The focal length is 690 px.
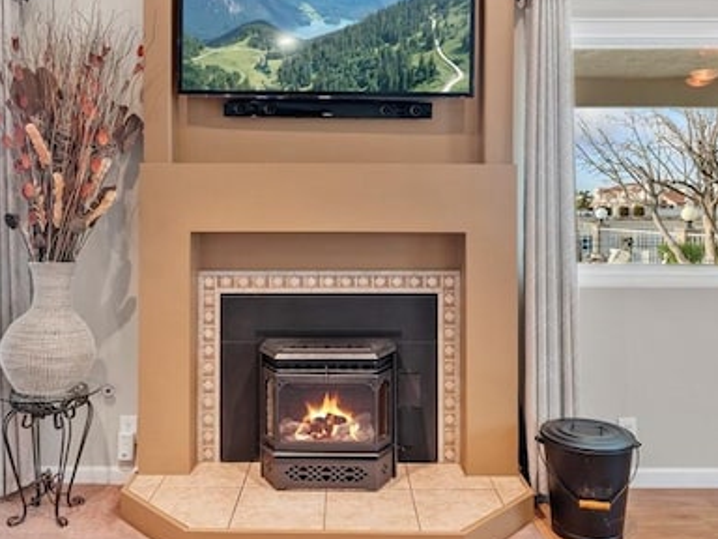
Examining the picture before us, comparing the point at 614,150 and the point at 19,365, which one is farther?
the point at 614,150

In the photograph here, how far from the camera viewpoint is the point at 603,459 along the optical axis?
9.55 ft

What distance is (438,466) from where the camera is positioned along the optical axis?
3416 mm

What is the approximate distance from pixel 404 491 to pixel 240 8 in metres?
2.30

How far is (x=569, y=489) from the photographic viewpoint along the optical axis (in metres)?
2.99

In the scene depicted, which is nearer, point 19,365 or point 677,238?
point 19,365

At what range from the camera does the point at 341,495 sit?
10.2ft

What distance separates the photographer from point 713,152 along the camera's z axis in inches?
141

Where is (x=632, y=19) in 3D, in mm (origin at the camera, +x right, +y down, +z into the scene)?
(1338, -1225, 3359)

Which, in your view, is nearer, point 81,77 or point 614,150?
point 81,77

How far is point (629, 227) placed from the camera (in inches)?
142

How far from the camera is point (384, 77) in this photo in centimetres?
317

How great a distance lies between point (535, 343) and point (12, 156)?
2555 millimetres

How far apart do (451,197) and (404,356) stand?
810mm

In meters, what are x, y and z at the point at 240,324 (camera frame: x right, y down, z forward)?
(-0.58, 0.26, 3.37)

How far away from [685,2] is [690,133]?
65 centimetres

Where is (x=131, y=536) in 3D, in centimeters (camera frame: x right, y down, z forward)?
(-95, 110, 295)

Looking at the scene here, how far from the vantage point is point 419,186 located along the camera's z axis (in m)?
3.17

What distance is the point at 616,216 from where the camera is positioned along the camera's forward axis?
359 centimetres

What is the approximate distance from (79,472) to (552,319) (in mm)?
2401

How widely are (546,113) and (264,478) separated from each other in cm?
210
